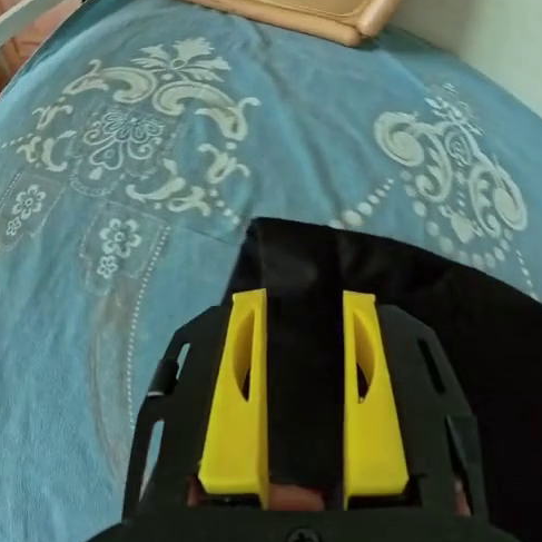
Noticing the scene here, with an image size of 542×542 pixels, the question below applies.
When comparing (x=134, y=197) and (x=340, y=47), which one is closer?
(x=134, y=197)

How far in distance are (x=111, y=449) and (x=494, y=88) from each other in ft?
2.709

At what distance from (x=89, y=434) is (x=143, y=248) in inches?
6.25

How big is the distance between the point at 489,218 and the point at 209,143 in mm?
352

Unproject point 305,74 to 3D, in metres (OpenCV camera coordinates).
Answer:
(0.041, -0.272, 0.384)

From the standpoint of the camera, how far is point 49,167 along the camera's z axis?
0.924 feet

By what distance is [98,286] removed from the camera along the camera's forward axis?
245mm

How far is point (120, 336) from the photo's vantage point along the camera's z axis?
0.762 feet

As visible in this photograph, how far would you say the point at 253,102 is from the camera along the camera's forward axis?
34.9 cm

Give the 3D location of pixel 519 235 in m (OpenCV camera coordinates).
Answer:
(0.336, -0.058, 0.342)

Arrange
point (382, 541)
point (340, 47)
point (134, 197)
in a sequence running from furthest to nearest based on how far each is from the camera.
point (340, 47)
point (134, 197)
point (382, 541)

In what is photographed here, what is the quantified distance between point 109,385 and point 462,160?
0.485 meters

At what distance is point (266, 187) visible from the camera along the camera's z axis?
30.4 centimetres

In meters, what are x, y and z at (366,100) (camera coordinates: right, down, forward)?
(0.124, -0.235, 0.381)

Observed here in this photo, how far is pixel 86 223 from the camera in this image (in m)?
0.265

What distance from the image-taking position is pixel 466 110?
0.422 m

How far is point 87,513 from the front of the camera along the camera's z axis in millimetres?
171

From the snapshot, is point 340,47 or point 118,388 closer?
point 118,388

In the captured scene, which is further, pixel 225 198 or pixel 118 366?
pixel 225 198

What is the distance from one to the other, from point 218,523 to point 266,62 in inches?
18.69

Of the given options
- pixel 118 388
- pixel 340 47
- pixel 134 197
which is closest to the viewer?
pixel 118 388

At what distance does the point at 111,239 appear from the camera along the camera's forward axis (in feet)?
0.861

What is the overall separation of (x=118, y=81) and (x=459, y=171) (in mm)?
458
